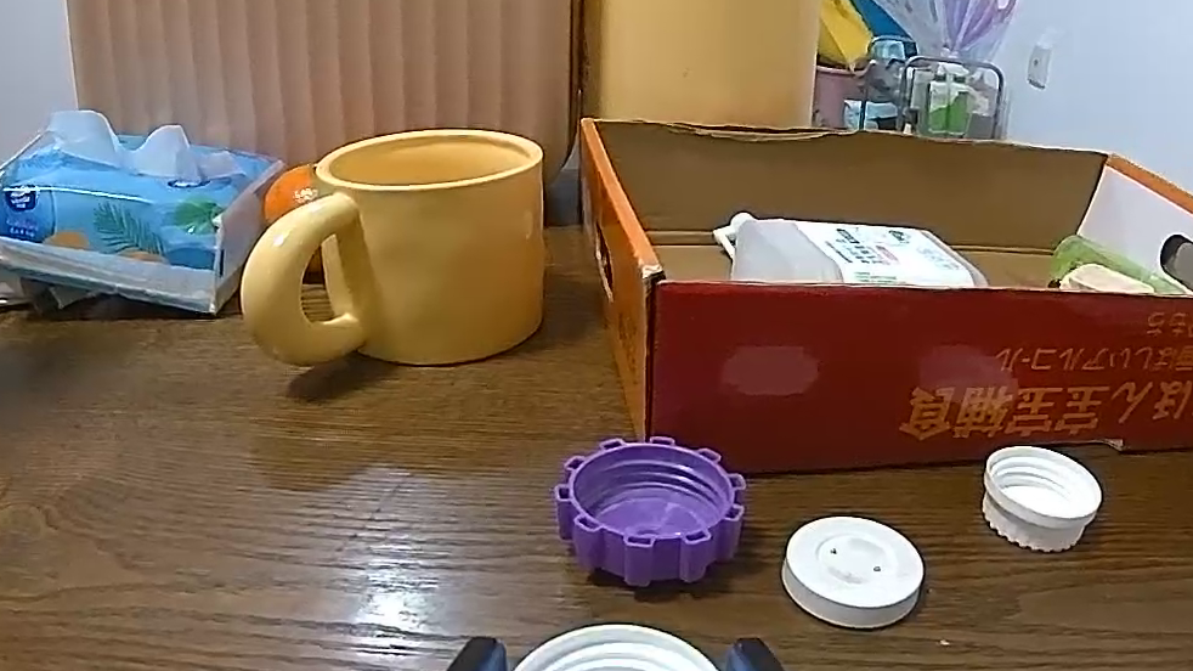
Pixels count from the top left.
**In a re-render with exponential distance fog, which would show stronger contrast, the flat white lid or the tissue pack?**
The flat white lid

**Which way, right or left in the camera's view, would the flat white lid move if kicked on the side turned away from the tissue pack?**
Left

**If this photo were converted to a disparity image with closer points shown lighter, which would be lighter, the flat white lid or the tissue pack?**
The flat white lid

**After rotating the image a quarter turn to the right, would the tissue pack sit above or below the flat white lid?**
Above

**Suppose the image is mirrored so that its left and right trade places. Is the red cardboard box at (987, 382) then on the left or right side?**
Left

